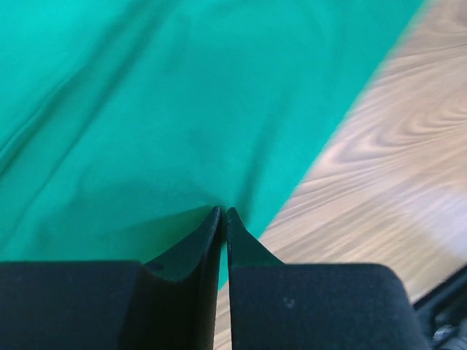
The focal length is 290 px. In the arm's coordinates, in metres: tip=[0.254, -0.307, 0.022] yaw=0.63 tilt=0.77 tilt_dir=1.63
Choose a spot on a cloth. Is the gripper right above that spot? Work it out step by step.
Cloth: pixel (151, 112)
Going straight down, the gripper lands at: (214, 207)
Error right in the image ≈ -0.030 m
Error up in the image ≈ 0.052 m
Image right, in the arm's axes = (cos(yaw), sin(yaw)) = (cos(0.63), sin(0.63)) = (0.808, 0.589)
Image up, in the arm's axes = (-sin(yaw), cos(yaw)) = (-0.589, 0.808)
Move = error right × image right + error up × image up = -0.030 × (0.808, 0.589) + 0.052 × (-0.589, 0.808) = (-0.055, 0.024) m
New position = tip + move = (0.254, -0.307) + (-0.055, 0.024) = (0.199, -0.283) m
Length of the move = √((-0.055)² + 0.024²) = 0.060 m
Lined up (within 0.02 m)? 0.060 ≥ 0.02, so no
